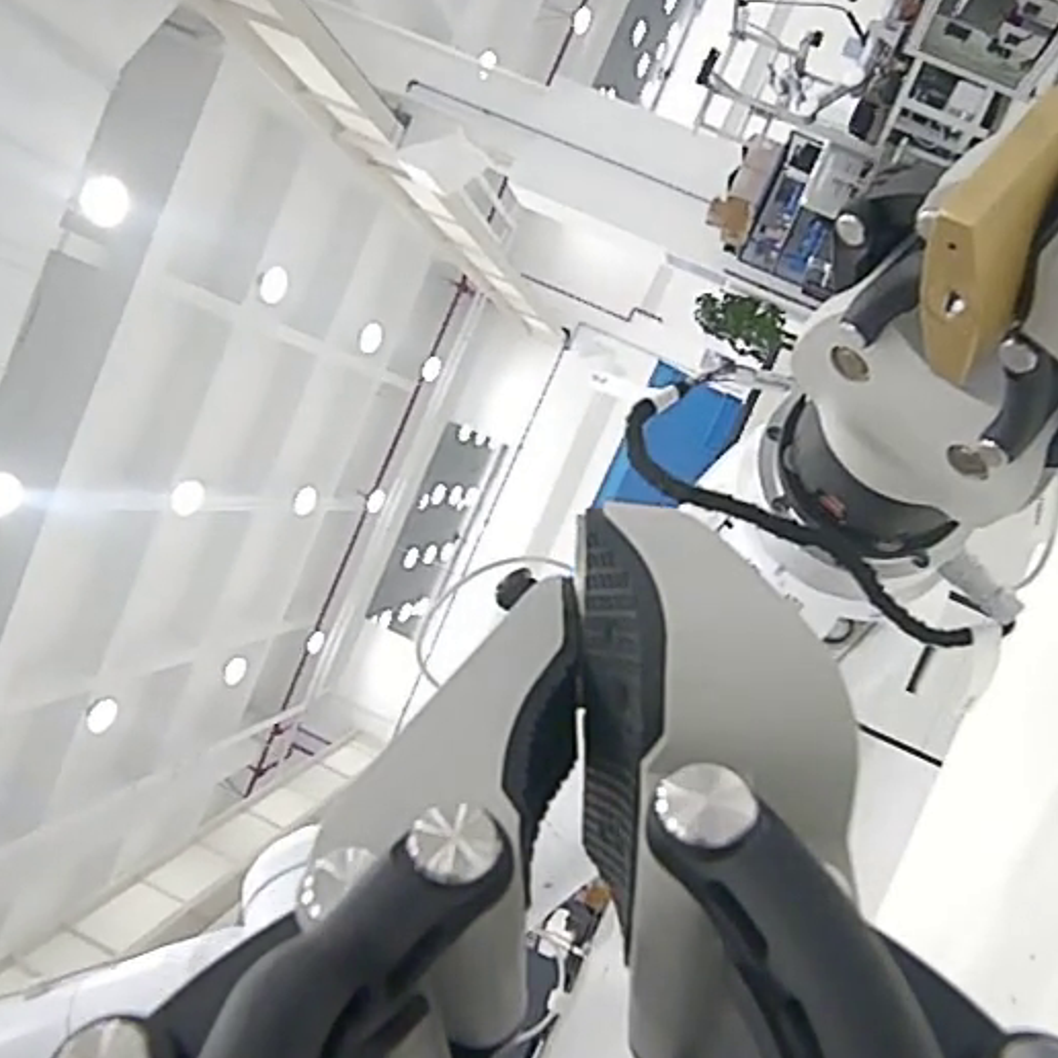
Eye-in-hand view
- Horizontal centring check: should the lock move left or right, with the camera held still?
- Left
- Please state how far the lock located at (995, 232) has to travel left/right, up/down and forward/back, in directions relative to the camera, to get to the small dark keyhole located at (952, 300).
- Left by 0.1 cm, down by 0.7 cm, forward by 1.5 cm
